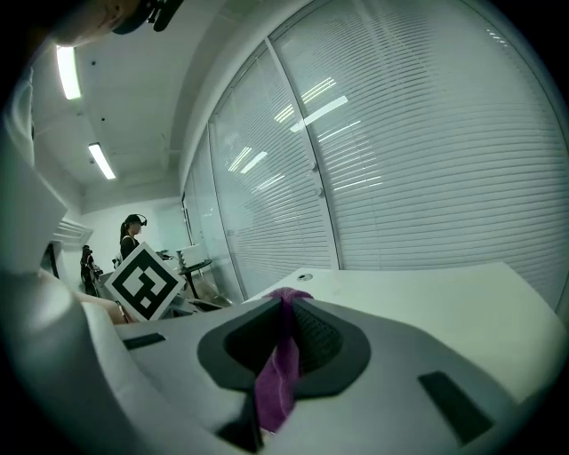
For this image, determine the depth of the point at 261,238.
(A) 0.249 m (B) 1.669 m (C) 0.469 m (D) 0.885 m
(D)

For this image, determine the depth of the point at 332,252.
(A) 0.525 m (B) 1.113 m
(A)

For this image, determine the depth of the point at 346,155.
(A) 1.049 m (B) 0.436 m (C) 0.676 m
(B)

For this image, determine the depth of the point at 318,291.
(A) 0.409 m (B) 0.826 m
(A)

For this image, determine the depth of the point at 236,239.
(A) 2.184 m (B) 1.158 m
(B)

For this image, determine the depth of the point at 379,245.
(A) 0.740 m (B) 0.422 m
(B)

